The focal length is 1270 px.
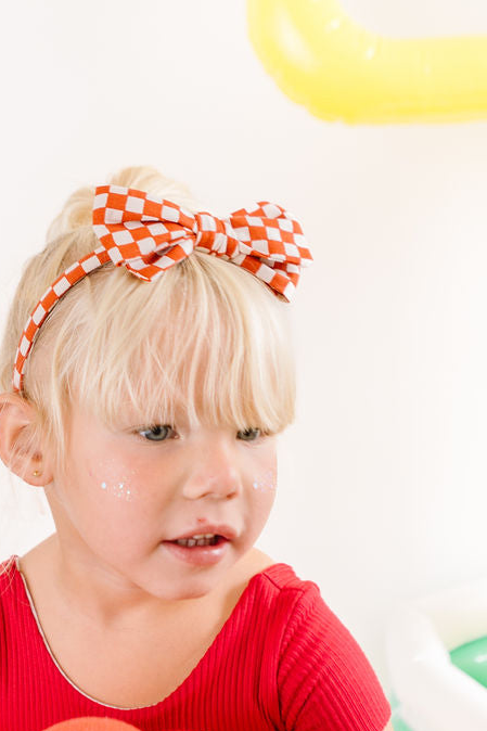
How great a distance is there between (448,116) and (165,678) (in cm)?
63

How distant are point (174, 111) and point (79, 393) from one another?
67 cm

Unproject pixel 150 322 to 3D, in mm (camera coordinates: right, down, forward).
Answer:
(-64, -29, 864)

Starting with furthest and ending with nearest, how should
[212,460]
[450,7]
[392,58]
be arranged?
[450,7] > [392,58] > [212,460]

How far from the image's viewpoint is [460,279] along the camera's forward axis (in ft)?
4.98

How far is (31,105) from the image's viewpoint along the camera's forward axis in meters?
1.48

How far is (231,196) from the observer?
1493 mm

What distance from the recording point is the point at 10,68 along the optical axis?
57.8 inches

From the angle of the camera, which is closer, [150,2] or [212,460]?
[212,460]

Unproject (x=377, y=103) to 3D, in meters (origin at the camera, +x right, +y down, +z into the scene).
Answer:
(0.13, -0.26, 1.24)

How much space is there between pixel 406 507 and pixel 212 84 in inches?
22.1

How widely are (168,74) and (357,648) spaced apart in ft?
2.50

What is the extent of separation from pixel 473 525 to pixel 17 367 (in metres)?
0.79

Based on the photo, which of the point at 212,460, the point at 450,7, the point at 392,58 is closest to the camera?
the point at 212,460

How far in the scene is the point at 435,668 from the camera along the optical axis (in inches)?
49.3

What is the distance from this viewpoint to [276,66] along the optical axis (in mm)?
1243

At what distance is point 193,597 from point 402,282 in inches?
27.8

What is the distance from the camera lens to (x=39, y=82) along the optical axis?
147 cm

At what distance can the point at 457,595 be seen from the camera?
1.43 m

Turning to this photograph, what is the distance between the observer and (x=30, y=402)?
95cm

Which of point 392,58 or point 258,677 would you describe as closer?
point 258,677

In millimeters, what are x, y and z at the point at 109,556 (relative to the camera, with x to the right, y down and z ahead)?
(-94, 133, 892)

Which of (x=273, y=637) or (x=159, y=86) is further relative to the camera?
(x=159, y=86)
